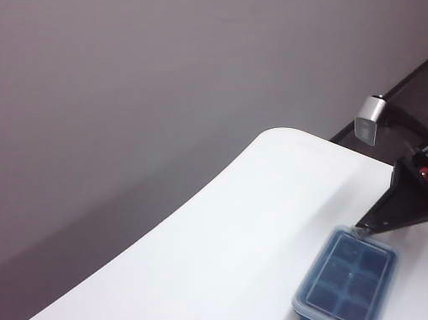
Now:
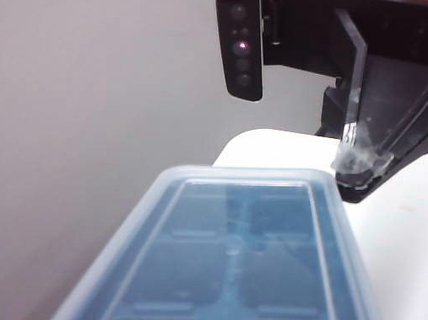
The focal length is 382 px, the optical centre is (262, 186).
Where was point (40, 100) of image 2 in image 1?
[90, 48]
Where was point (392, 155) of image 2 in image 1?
moved
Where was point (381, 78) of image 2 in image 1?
moved
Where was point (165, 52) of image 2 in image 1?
[212, 34]
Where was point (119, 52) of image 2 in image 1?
[171, 22]
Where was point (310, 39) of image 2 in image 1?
moved
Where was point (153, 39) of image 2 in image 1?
[204, 18]
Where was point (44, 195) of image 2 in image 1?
[68, 140]
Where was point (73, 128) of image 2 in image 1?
[112, 83]
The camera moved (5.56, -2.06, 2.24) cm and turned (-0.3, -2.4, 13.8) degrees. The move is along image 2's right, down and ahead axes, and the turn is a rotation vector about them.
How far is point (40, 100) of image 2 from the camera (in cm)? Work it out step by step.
Same point in image 1: (90, 48)
Lens distortion: small
Corrected for the turn = (90, 48) rotated by (0.3, 2.4, -13.8) degrees = (81, 91)
Parallax in x = 81 - 40 = 41 px
Pixels from centre = 81 - 262 = -181 px
Depth = (focal length · move right - pixels from centre · move ahead) / parallax = (382 · 5.56 - (-181) · 2.24) / 41 = (2123.92 - (-405.44)) / 41 = 2529.36 / 41 = 61.7 cm
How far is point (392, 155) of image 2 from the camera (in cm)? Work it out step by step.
Same point in image 1: it moved, so can't triangulate
Estimated depth ≈ 15.6 cm
